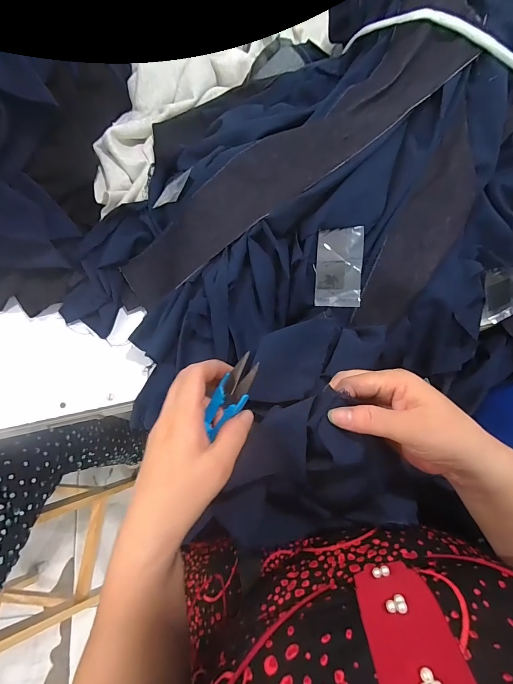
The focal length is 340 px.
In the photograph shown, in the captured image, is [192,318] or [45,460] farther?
[45,460]

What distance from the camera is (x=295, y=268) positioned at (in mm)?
410

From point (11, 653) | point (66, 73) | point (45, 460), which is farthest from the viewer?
point (11, 653)

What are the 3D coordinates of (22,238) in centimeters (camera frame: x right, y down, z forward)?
(-32.7, -14.5, 47.6)

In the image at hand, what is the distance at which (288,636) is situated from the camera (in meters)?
0.20

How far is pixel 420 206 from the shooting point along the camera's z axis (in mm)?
392

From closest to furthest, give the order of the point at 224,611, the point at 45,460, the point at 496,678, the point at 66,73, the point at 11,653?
the point at 496,678
the point at 224,611
the point at 66,73
the point at 45,460
the point at 11,653

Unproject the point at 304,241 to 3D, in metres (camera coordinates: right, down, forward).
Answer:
(0.057, -0.118, 0.404)

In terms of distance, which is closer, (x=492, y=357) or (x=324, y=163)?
(x=324, y=163)

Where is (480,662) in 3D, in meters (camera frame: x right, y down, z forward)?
(0.111, 0.159, 0.169)

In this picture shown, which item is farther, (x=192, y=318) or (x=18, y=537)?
(x=18, y=537)

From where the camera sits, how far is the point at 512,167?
40.4 cm

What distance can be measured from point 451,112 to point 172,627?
22.42 inches

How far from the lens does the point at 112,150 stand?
21.17 inches

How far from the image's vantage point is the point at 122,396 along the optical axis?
48.5cm

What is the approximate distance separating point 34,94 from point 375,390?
0.55 meters

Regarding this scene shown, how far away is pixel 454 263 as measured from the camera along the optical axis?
1.350ft

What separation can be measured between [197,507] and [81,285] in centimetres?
42.1

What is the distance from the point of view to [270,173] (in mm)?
406

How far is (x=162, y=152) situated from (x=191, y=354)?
33.8 centimetres

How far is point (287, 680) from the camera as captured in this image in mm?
184

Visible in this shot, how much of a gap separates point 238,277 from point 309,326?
11.0cm

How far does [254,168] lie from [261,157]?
0.051ft
